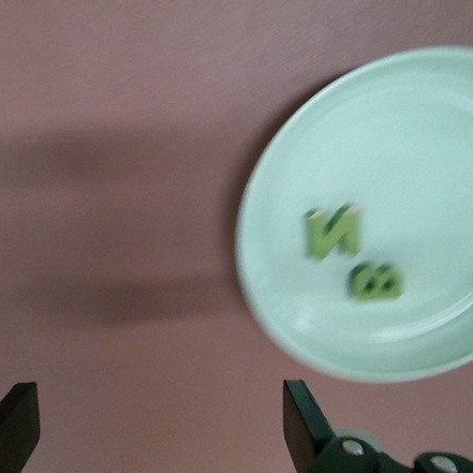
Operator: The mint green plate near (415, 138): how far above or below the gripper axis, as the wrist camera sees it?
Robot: up by 0.107 m
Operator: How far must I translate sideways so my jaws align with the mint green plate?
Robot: right by 0.146 m
